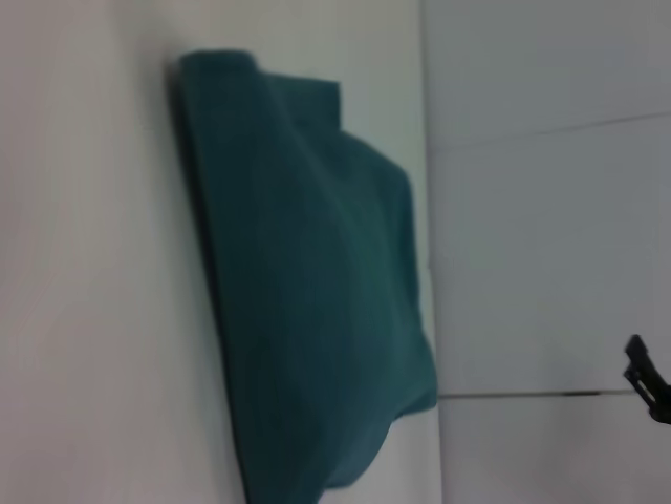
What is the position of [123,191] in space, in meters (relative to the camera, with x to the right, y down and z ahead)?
(-0.074, -0.023, 0.232)

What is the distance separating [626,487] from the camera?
0.731 metres

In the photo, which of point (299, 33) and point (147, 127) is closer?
point (147, 127)

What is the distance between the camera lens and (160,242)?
25.2 cm

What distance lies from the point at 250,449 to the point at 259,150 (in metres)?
0.134

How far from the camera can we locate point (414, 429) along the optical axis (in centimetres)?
67.8

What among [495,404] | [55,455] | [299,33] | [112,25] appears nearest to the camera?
[55,455]

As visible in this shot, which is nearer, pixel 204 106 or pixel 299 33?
pixel 204 106

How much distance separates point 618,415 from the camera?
29.85 inches

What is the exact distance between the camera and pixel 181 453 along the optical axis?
251mm

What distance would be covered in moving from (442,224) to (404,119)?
0.603 ft

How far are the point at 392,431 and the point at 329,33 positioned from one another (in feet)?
1.141

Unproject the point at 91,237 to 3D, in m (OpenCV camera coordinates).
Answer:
(-0.079, -0.006, 0.213)

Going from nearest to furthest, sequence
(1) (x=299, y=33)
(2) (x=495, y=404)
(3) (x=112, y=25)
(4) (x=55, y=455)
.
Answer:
(4) (x=55, y=455) → (3) (x=112, y=25) → (1) (x=299, y=33) → (2) (x=495, y=404)

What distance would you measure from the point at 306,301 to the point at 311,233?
0.097 feet

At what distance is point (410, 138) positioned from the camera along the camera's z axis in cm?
84.1

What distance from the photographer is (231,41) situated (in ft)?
1.101

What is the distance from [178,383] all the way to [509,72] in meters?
0.845

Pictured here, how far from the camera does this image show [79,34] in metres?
0.218

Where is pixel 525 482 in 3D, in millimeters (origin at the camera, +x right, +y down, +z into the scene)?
(236, 271, 771)

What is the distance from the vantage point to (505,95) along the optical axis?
95.3cm

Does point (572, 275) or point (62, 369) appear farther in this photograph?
point (572, 275)

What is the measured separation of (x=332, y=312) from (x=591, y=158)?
706mm
